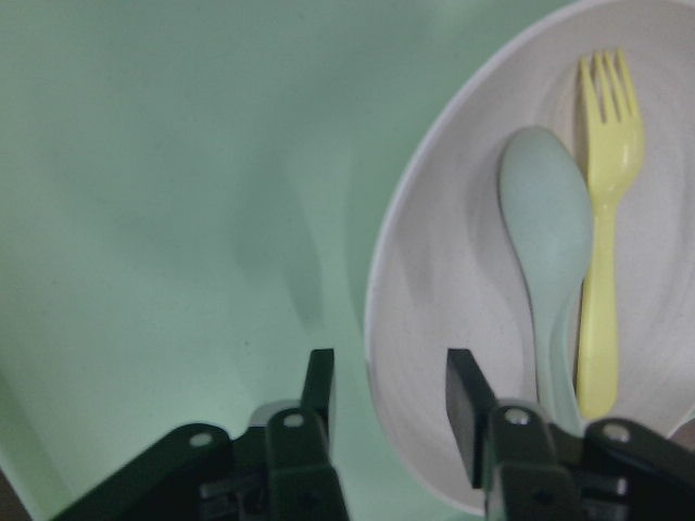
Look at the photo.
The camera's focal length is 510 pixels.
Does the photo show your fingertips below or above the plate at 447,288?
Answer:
In the photo, the fingertips are below the plate at 447,288.
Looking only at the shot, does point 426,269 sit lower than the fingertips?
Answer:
No.
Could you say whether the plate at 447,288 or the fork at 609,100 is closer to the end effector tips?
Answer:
The plate is the closer one.
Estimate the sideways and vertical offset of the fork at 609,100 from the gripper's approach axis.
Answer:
The gripper should go 3.0 inches right and 3.5 inches up.
